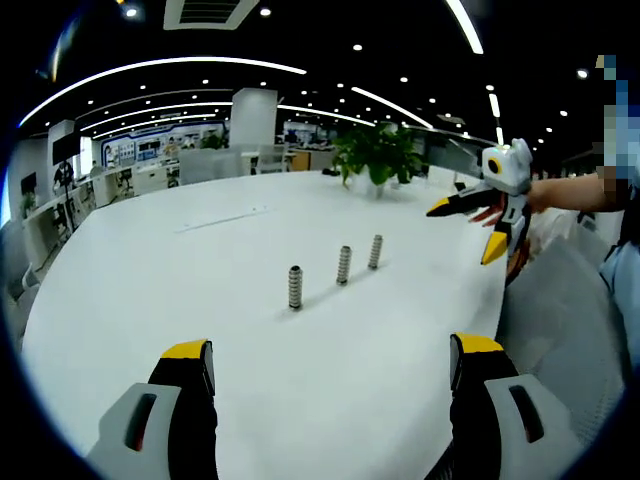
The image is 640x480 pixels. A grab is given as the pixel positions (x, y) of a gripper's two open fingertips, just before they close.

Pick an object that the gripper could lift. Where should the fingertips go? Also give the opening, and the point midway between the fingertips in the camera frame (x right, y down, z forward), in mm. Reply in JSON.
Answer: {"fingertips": [[329, 271], [358, 262]], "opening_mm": 52, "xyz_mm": [21, 35, 298]}

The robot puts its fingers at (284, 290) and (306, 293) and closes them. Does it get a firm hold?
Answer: Yes

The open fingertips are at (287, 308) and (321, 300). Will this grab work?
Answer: No

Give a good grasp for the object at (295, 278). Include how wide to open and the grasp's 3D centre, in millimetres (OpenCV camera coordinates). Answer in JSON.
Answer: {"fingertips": [[285, 287], [306, 293]], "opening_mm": 26, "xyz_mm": [-40, 56, 243]}

